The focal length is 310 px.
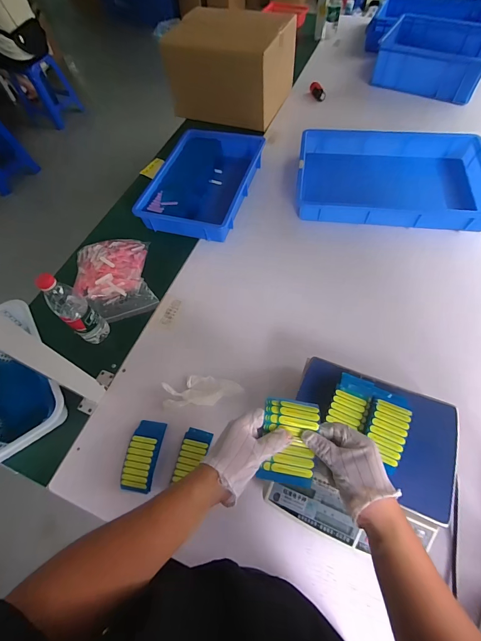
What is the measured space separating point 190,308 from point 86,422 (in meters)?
0.367

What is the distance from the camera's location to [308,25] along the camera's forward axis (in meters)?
1.628

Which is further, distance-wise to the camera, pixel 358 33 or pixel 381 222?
pixel 358 33

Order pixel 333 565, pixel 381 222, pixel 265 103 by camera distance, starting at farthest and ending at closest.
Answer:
1. pixel 265 103
2. pixel 381 222
3. pixel 333 565

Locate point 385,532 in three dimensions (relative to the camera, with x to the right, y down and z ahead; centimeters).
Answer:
(15.5, 22.7, 33.2)

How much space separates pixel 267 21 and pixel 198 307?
1041mm

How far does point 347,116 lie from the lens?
126.1 centimetres

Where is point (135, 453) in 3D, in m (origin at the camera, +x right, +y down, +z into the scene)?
(-0.208, 0.263, 0.616)

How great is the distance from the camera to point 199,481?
0.355 meters

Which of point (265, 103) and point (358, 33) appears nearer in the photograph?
point (265, 103)

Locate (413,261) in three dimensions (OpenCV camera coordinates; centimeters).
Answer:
(53.1, -18.0, 95.2)

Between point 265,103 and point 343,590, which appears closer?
point 343,590

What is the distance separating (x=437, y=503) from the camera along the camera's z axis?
475 mm

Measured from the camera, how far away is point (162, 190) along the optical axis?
3.201 ft

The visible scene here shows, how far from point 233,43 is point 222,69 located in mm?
76

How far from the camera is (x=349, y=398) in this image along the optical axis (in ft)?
1.725

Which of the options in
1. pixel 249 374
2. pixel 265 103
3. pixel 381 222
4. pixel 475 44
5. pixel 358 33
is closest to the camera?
pixel 249 374

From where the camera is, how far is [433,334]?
838 millimetres

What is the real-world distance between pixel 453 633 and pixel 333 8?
216.6 cm

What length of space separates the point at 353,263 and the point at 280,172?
0.398 meters

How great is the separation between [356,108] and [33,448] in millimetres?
1605

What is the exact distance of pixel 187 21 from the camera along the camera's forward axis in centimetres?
107.9

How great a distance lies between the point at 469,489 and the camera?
1.903 ft
